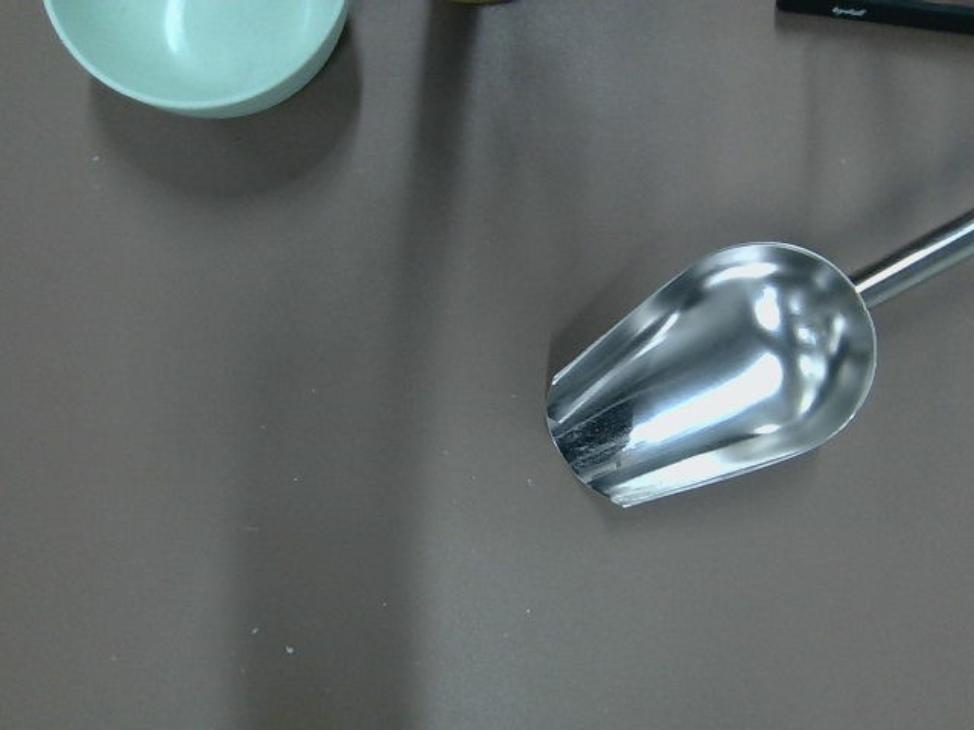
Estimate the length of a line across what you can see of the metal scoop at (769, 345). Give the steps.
Actual size ≈ 9.6 cm
Endpoints: (735, 247), (806, 450)
Apparent size = √((806 − 735)² + (450 − 247)²) = 215 px
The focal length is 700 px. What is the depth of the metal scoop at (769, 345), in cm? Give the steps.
Distance = focal length × actual size / apparent size = 700 × 9.6 / 215 = 31.3 cm
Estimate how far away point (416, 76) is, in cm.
35.2
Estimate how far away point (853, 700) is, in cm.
34.1
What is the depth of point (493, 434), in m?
0.346
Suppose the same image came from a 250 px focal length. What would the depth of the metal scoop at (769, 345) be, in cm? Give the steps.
Distance = focal length × actual size / apparent size = 250 × 9.6 / 215 = 11.2 cm
